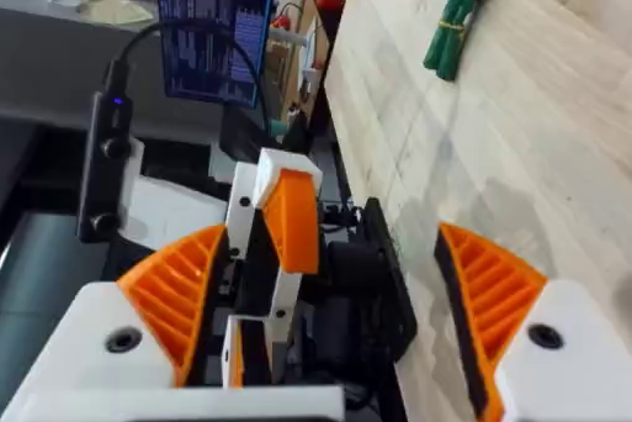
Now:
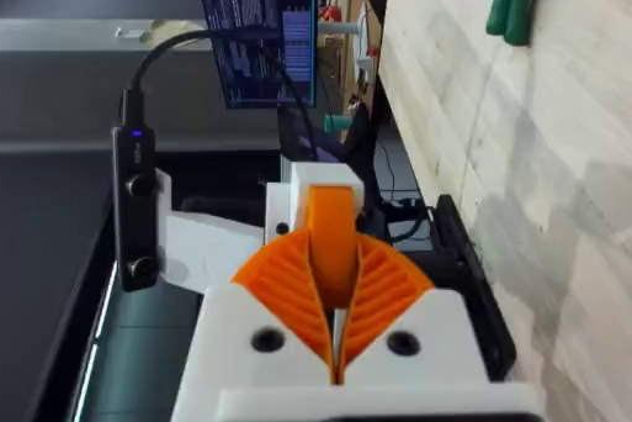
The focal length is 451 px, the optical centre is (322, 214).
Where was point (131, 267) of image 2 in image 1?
[93, 221]
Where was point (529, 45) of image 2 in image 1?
[455, 82]
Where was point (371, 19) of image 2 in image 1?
[320, 35]
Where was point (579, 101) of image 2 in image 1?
[486, 131]
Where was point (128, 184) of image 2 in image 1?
[103, 146]
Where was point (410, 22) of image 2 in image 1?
[359, 45]
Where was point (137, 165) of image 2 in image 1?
[114, 130]
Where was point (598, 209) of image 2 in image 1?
[490, 213]
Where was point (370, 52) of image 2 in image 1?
[315, 65]
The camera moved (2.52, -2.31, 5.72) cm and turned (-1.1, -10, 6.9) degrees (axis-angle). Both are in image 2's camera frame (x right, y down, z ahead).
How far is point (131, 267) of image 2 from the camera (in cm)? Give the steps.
Match in image 1: (93, 221)
Lens distortion: small
With the camera's turn undone = (93, 221) rotated by (1.1, 10, -6.9) degrees = (187, 233)
Disparity in x = 187 - 131 = 56 px
Pixels from centre = 187 - 322 = -135 px
Depth = (focal length · move right - pixels from centre · move ahead) / disparity = (451 · 2.52 - (-135) · 5.72) / 56 = (1136.52 - (-772.2)) / 56 = 1908.72 / 56 = 34.1 cm
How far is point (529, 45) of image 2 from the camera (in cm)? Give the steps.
Match in image 1: (455, 82)
Lens distortion: small
With the camera's turn undone = (455, 82) rotated by (1.1, 10, -6.9) degrees = (528, 42)
Disparity in y = 42 - 45 = -3 px, too small to triangulate
Depth by eye ≈ 34.5 cm
